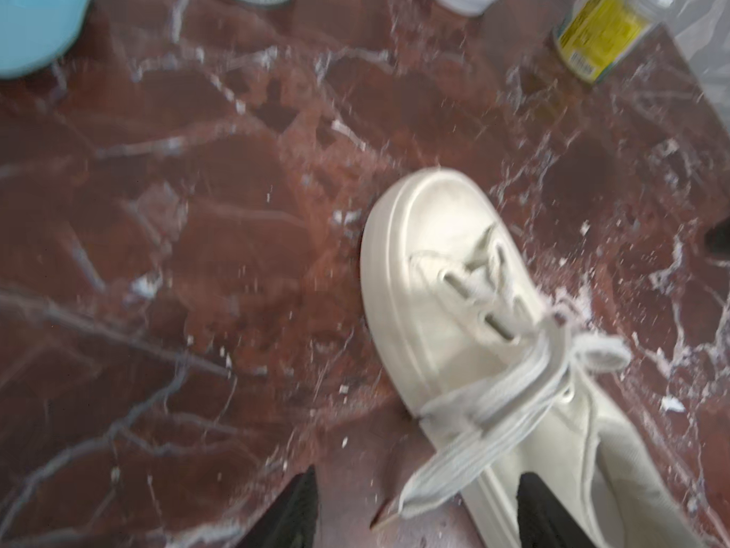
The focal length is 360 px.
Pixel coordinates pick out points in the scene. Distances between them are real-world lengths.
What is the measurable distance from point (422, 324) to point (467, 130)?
0.630ft

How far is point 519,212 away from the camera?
0.948 feet

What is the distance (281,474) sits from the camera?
0.181 metres

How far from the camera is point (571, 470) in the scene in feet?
0.449

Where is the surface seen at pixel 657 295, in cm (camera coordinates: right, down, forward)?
(28.0, 1.9, 30.5)

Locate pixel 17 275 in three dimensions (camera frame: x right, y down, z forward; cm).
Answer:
(-15.2, 0.1, 18.5)

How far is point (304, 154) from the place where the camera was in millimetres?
248

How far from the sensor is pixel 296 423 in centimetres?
19.1

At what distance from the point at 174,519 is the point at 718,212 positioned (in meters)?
0.593

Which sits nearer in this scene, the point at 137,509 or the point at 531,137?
the point at 137,509

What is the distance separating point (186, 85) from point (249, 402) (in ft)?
0.599

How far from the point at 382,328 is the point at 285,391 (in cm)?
5.9

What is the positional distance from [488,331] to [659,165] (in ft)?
1.263

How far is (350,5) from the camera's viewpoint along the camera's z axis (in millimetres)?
311

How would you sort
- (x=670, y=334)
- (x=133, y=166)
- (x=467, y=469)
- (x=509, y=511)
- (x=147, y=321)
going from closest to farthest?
(x=467, y=469) → (x=509, y=511) → (x=147, y=321) → (x=133, y=166) → (x=670, y=334)

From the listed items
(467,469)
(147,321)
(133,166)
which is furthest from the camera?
(133,166)

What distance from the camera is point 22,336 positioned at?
177 millimetres

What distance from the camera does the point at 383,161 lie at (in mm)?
265

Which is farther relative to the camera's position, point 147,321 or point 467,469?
point 147,321

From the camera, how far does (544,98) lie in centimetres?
35.4

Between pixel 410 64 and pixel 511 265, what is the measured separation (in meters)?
0.201

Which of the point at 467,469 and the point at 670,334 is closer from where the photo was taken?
the point at 467,469

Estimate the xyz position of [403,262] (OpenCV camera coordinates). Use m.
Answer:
(0.022, -0.006, 0.191)
